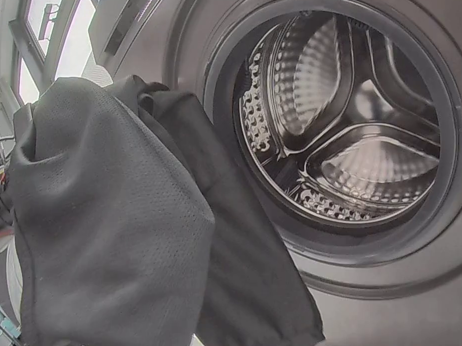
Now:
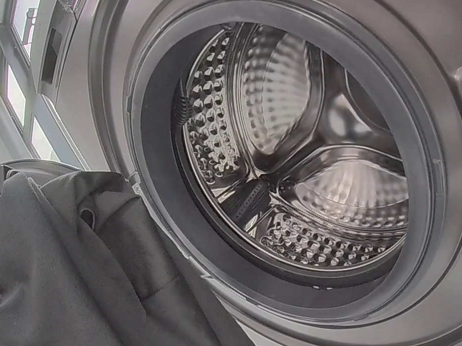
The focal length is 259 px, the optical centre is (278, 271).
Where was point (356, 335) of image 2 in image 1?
[393, 270]
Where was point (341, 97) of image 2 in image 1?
[367, 82]
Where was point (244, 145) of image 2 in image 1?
[275, 128]
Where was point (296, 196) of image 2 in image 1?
[322, 174]
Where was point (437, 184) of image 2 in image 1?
[459, 123]
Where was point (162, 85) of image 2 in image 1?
[238, 55]
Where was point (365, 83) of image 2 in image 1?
[411, 56]
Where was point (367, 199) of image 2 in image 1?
[389, 172]
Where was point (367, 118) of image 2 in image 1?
[390, 99]
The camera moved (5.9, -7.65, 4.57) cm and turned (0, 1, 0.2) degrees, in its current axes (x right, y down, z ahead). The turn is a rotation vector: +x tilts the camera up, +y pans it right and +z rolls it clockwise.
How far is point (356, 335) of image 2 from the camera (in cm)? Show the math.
Same point in image 1: (393, 270)
Lens distortion: too large to triangulate
Depth by eye ≈ 28.8 cm
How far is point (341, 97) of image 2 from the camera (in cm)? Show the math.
Same point in image 1: (367, 82)
Lens distortion: too large to triangulate
Depth by eye ≈ 35.9 cm
